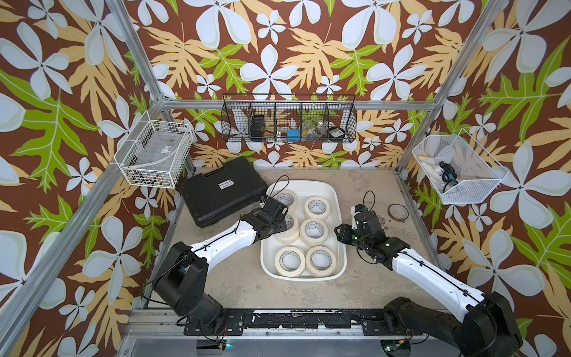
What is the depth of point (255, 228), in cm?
60.7
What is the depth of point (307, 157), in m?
1.222
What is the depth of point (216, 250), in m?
0.494
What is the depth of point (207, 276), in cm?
44.6
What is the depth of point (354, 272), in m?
0.870
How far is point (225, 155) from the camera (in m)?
1.219
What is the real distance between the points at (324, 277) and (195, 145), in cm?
90.9
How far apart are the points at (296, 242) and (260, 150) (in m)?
0.540
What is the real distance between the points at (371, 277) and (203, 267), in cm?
68.6
